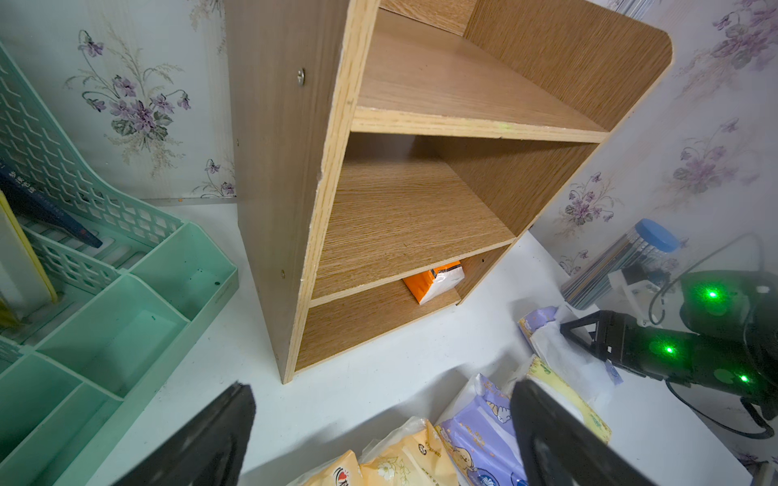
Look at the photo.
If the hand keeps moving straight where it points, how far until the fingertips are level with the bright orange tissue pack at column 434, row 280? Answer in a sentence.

Counting only the direction the gripper points, the bright orange tissue pack at column 434, row 280 is ahead of the jaw tips by 28.0 cm.

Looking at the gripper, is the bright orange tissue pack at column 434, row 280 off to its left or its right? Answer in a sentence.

From the hand's current position, the bright orange tissue pack at column 434, row 280 is to the right.

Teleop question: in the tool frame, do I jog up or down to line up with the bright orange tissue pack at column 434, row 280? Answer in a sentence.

To aim directly at the bright orange tissue pack at column 434, row 280, the end effector must shift, in its own frame, down.

